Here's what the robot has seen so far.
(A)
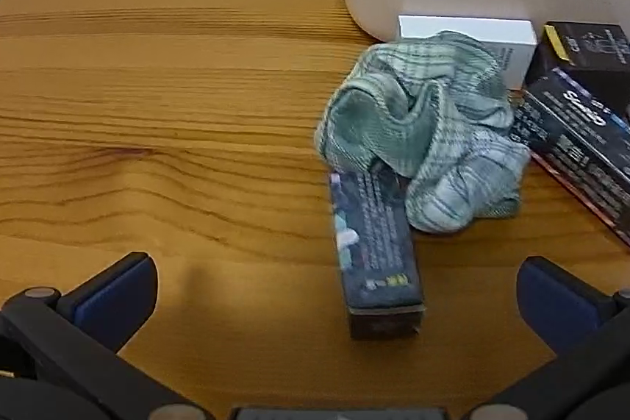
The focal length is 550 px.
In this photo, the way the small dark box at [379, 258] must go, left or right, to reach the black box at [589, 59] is right.
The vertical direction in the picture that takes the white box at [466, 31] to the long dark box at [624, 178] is down.
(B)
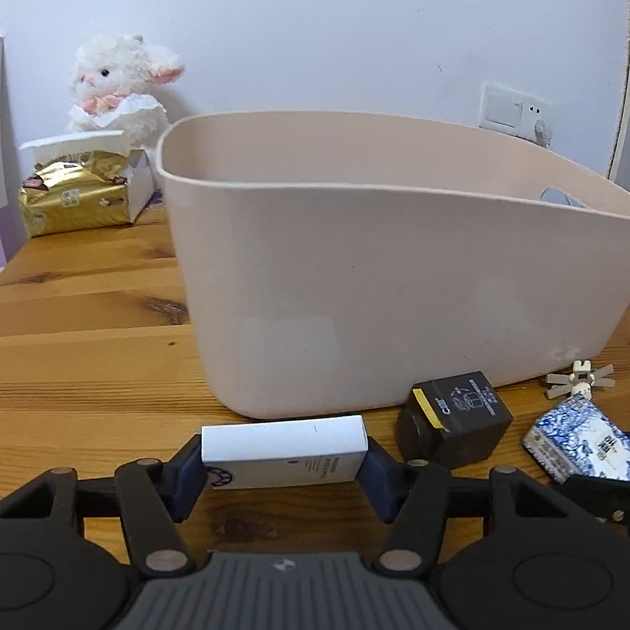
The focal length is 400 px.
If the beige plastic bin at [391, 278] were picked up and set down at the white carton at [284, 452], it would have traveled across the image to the left.
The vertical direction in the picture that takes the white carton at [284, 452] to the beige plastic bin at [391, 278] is up.
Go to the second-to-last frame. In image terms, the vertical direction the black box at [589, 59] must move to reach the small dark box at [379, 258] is down.
